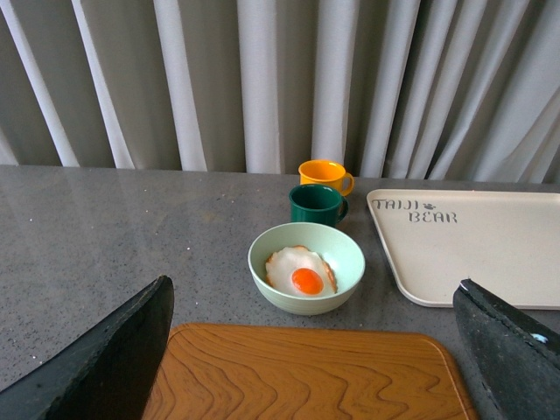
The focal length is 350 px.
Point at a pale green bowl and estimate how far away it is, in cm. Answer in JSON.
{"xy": [337, 248], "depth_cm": 43.6}
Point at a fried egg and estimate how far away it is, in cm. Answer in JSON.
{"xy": [296, 270], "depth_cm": 41.3}
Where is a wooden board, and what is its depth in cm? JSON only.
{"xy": [220, 371], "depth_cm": 32.0}
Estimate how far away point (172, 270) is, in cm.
45.2
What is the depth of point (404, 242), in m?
0.51
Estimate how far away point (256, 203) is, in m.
0.60
